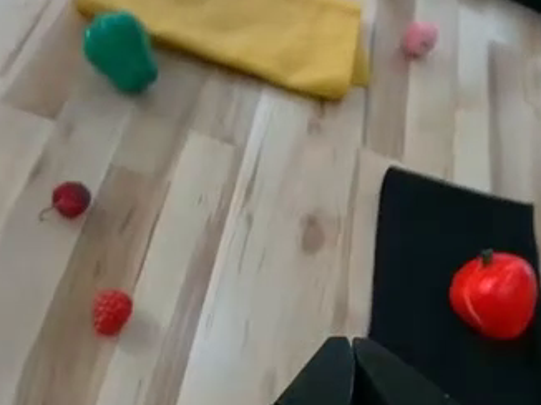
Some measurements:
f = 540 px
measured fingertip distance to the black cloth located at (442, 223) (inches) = 14
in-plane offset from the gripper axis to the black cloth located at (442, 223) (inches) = right 4, down 2
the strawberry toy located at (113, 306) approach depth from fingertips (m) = 0.19
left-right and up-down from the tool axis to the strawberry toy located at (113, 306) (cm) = left 13, down 7
